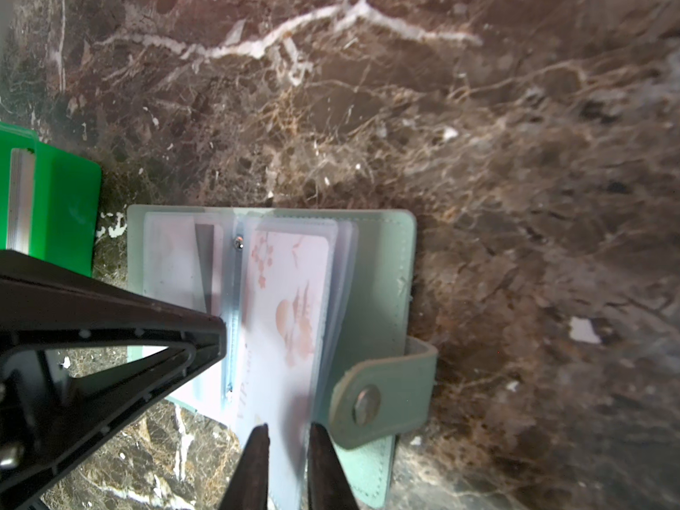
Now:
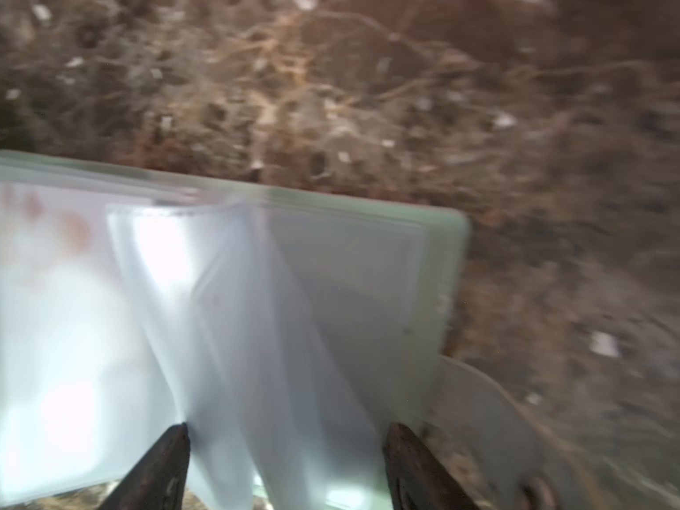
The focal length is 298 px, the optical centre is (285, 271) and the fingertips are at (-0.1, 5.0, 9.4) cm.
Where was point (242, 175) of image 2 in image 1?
[261, 203]
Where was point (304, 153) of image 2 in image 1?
[299, 183]
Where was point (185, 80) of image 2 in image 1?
[227, 146]
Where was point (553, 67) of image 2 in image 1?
[486, 83]
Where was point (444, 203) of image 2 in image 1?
[404, 207]
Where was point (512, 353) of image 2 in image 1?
[483, 338]
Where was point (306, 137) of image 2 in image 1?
[300, 171]
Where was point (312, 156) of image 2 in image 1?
[305, 184]
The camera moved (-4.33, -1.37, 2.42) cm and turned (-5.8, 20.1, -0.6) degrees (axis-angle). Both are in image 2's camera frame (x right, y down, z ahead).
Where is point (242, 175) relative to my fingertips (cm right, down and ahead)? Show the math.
Match in image 1: (261, 203)
Lens distortion: small
With the camera's turn undone = (261, 203) rotated by (5.8, -20.1, 0.6) degrees = (146, 161)
Disparity in x = 146 - 242 = -96 px
Pixels from centre = 146 - 285 = -139 px
Depth = (focal length * move right - pixels from centre * move ahead) / disparity = (298 * (-4.33) - (-139) * 2.42) / (-96) = (-1290.34 - (-336.38)) / (-96) = -953.96 / (-96) = 9.9 cm
Right of the camera ≈ -1.4 cm
Down from the camera ≈ -3.0 cm
From the fingertips = (right, down, depth) - fingertips = (-1.4, -3.0, 9.9) - (-0.1, 5.0, 9.4) = (-1.3, -8.0, 0.5) cm
Would the fingertips close on that exact spot? no
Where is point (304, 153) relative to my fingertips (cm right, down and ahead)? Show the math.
Match in image 1: (299, 183)
Lens distortion: small
With the camera's turn undone = (299, 183) rotated by (5.8, -20.1, 0.6) degrees = (191, 143)
Disparity in x = 191 - 304 = -113 px
Pixels from centre = 191 - 285 = -94 px
Depth = (focal length * move right - pixels from centre * move ahead) / disparity = (298 * (-4.33) - (-94) * 2.42) / (-113) = (-1290.34 - (-227.48)) / (-113) = -1062.86 / (-113) = 9.4 cm
Right of the camera ≈ 0.6 cm
Down from the camera ≈ -3.5 cm
From the fingertips = (right, down, depth) - fingertips = (0.6, -3.5, 9.4) - (-0.1, 5.0, 9.4) = (0.7, -8.5, 0.0) cm
Would the fingertips close on that exact spot? no
